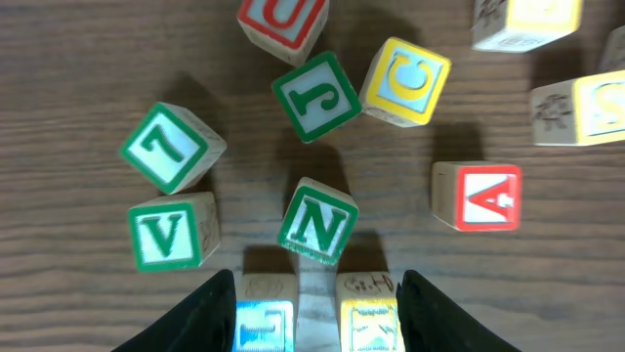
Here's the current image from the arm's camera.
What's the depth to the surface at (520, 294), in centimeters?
17.9
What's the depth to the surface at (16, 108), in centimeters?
16.5
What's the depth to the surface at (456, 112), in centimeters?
16.7
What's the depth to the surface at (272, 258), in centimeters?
17.5
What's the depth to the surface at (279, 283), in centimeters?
16.3
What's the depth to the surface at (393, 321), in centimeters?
14.7
